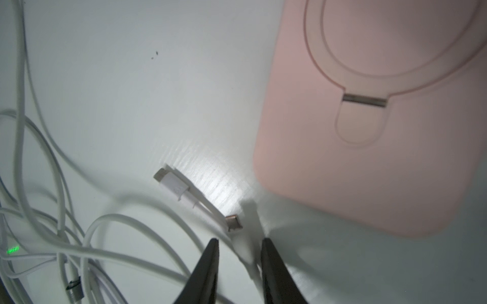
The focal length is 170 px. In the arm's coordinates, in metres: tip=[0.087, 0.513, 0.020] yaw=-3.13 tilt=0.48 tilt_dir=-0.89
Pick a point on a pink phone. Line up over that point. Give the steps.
Pink phone: pixel (368, 158)
Going straight down, the gripper lands at: (242, 244)
Gap right in the picture ≈ 0.056 m
Gap up in the picture ≈ 0.049 m
Picture right, in the arm's axes = (cos(yaw), sin(yaw)) = (cos(-3.13), sin(-3.13)) = (-1.000, -0.012)
Picture up, in the arm's axes = (-sin(yaw), cos(yaw)) = (0.012, -1.000)
Move = gap right · picture right + gap up · picture up = 0.056 · (-1.000, -0.012) + 0.049 · (0.012, -1.000) = (-0.055, -0.050) m
New position = tip + move = (0.087, 0.513) + (-0.055, -0.050) = (0.032, 0.463) m
Length of the move = √((-0.055)² + (-0.050)²) = 0.074 m
Lined up already (within 0.02 m)? 0.074 ≥ 0.02, so no
